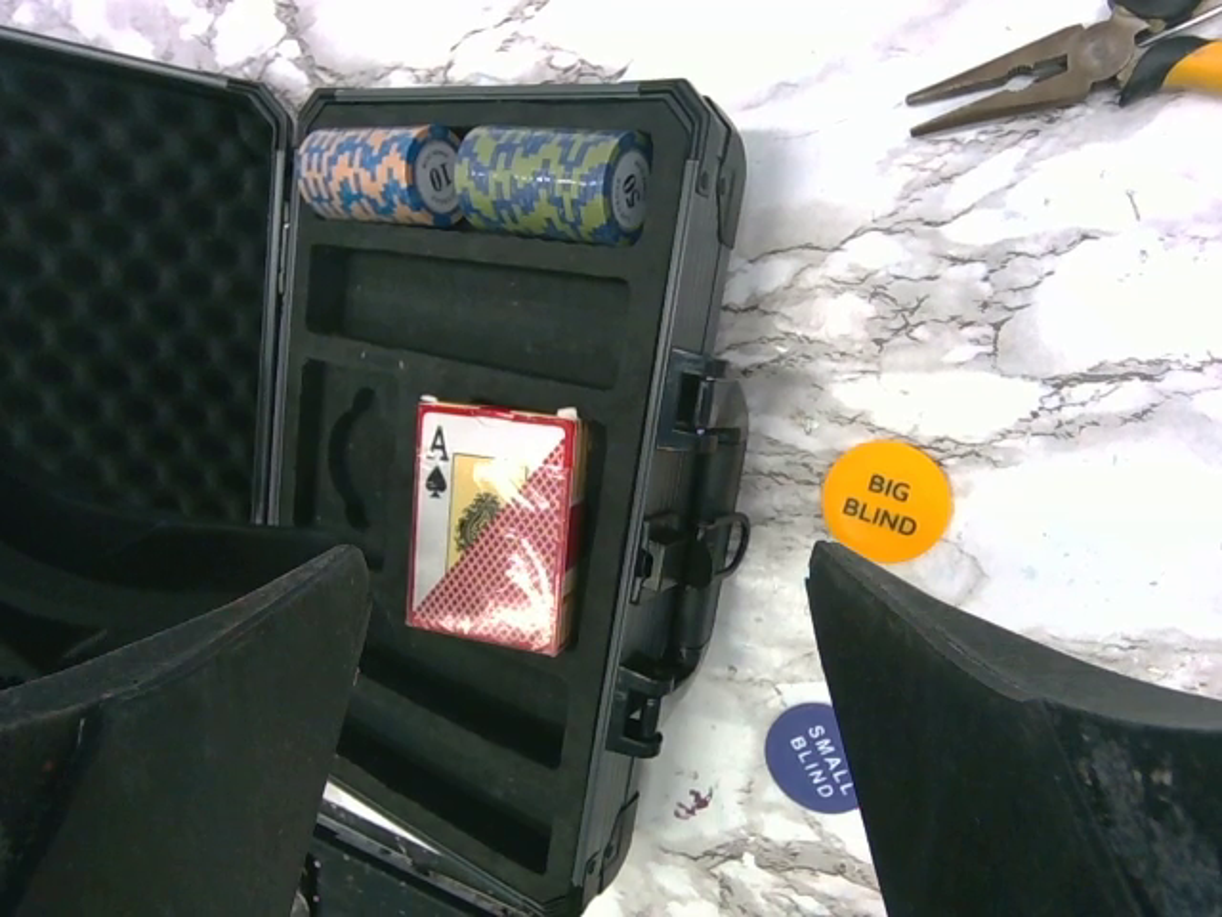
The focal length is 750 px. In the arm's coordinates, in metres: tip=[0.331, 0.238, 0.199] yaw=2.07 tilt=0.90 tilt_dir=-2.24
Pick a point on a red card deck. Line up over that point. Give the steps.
Red card deck: at (499, 472)
Where the gripper would land: (800, 482)
Error right in the picture ≈ -0.096 m
Error up in the picture ≈ 0.008 m
Picture right, in the arm's axes = (cos(yaw), sin(yaw)) = (cos(2.07), sin(2.07)) = (-0.479, 0.878)
Picture up, in the arm's axes = (-sin(yaw), cos(yaw)) = (-0.878, -0.479)
Move = error right × picture right + error up × picture up = -0.096 × (-0.479, 0.878) + 0.008 × (-0.878, -0.479) = (0.039, -0.088) m
New position = tip + move = (0.331, 0.238) + (0.039, -0.088) = (0.370, 0.150) m
Length of the move = √(0.039² + (-0.088)²) = 0.096 m
Lined up before the move (within 0.02 m)? 0.096 ≥ 0.02, so no
